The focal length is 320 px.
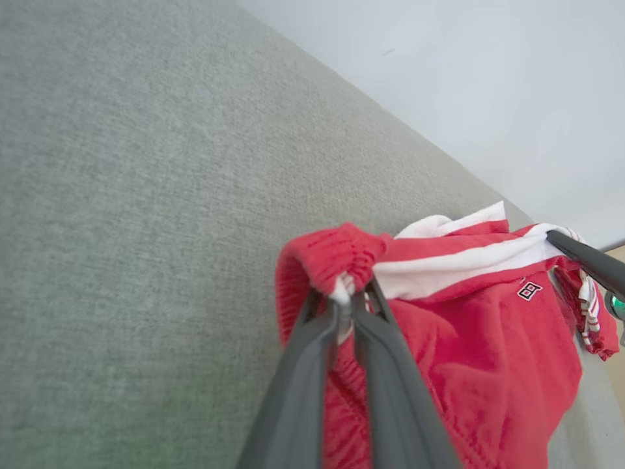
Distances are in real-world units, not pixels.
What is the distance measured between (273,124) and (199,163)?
0.059 meters

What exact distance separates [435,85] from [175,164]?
501mm

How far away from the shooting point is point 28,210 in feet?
0.311

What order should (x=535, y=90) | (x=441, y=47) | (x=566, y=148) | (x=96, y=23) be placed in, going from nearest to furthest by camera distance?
(x=96, y=23) → (x=441, y=47) → (x=535, y=90) → (x=566, y=148)

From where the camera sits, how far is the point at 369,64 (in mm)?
464

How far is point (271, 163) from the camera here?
0.161 meters

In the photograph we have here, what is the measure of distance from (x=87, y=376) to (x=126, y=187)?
6.0 cm

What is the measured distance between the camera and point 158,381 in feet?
0.313

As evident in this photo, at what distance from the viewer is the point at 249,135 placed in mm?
162

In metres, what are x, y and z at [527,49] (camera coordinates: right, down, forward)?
(0.330, -0.285, 0.453)

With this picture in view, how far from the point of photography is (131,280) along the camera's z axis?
0.102 m

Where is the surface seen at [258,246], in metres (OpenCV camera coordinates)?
(-0.023, 0.005, 0.134)

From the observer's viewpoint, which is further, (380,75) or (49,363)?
(380,75)

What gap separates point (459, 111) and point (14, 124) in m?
0.606

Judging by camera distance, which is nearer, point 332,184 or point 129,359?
point 129,359

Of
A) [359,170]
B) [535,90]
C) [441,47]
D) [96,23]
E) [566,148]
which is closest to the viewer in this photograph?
[96,23]

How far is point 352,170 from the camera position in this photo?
203 mm

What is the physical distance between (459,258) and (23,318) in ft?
0.635

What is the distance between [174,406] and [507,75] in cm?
61.9

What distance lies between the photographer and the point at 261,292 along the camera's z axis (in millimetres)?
126

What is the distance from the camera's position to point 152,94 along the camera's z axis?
0.455 ft

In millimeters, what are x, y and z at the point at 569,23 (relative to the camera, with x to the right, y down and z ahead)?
(375, -308, 418)

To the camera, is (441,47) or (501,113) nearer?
(441,47)
